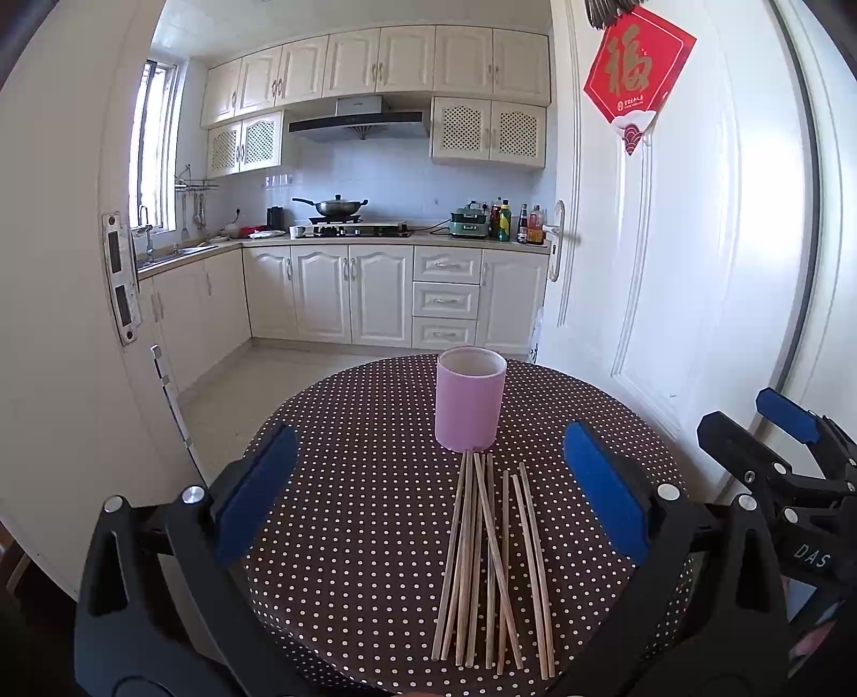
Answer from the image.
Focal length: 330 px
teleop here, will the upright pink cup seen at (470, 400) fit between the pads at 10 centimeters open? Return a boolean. True
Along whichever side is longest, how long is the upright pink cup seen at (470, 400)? 12.8 centimeters
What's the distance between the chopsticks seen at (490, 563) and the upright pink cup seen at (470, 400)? 17.1 centimeters
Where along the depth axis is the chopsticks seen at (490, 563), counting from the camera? 22.4 centimeters
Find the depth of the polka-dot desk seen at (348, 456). 37.2 centimeters
